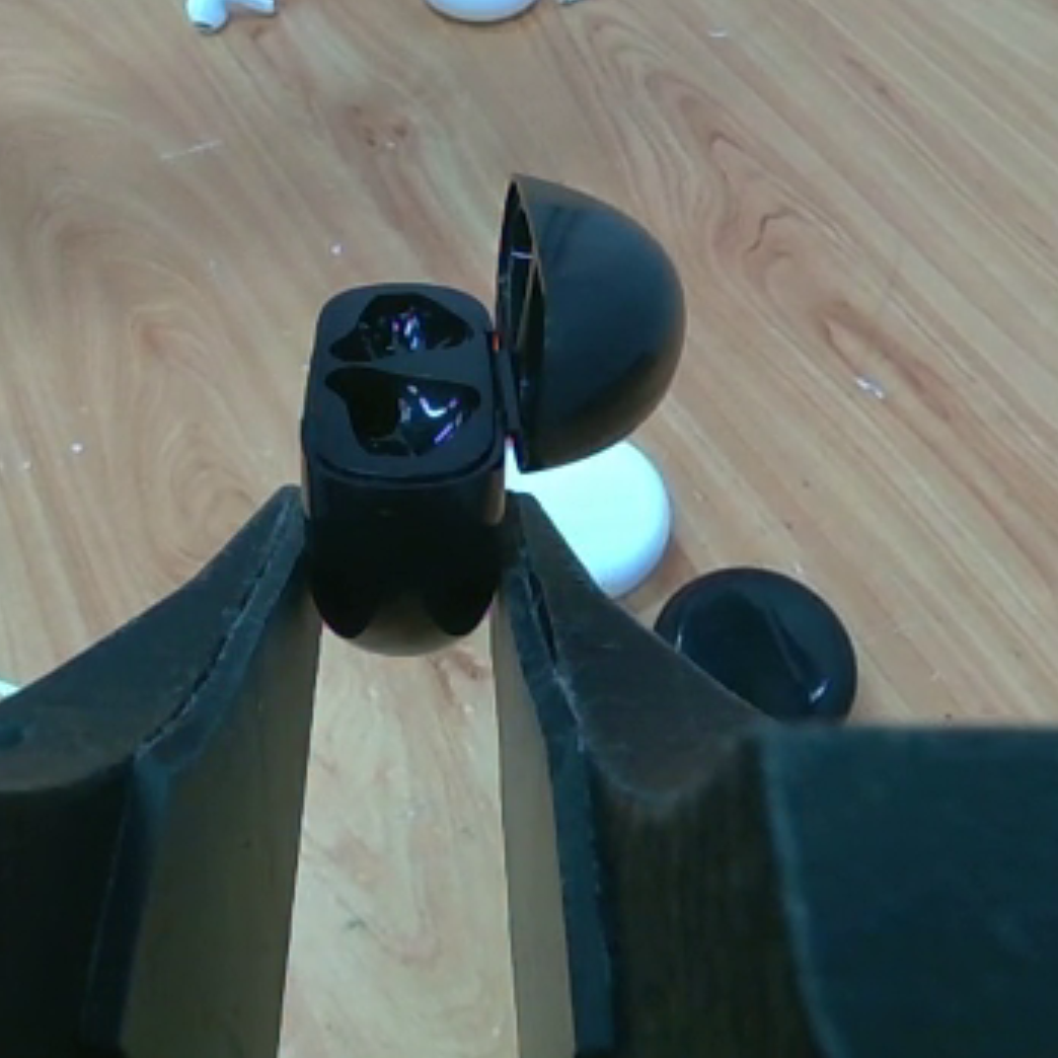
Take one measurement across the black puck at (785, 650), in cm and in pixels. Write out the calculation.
Physical size ≈ 4.5 cm
Edges: (689, 586), (853, 696)
Size in the image = √((853 − 689)² + (696 − 586)²) = 197 px
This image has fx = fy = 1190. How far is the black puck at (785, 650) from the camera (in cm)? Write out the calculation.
Distance from the camera = focal length × physical size / size in the image = 1190 × 4.5 / 197 = 27.2 cm
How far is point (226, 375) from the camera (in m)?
0.352
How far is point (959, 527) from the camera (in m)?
0.320
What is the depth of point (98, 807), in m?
0.055
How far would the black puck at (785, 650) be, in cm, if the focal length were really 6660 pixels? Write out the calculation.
Distance from the camera = focal length × physical size / size in the image = 6660 × 4.5 / 197 = 152.1 cm
